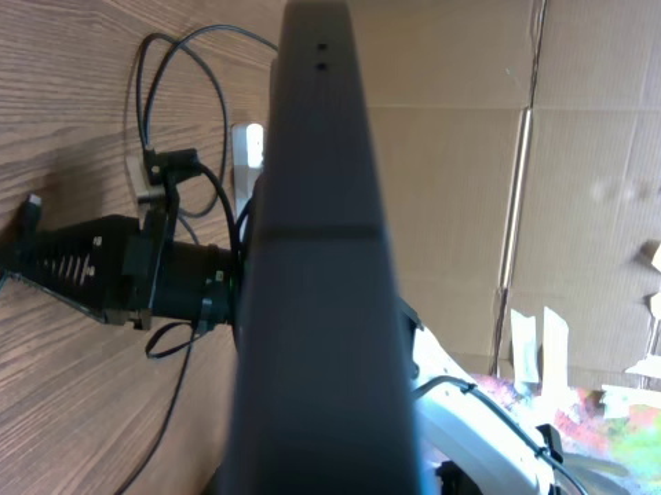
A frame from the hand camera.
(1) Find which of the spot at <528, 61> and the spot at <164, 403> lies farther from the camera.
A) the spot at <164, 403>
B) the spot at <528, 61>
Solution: B)
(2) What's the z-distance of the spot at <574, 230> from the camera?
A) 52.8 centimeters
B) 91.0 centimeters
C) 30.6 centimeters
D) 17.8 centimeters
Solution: B)
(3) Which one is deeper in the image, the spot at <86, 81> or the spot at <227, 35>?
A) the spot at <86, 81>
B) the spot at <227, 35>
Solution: B)
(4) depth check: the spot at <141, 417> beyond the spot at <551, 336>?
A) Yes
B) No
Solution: B)
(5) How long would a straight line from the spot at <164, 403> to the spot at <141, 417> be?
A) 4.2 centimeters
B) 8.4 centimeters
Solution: A)
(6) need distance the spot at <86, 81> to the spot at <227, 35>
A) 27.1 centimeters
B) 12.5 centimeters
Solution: A)
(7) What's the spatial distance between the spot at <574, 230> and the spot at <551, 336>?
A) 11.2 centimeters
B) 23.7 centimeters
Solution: B)
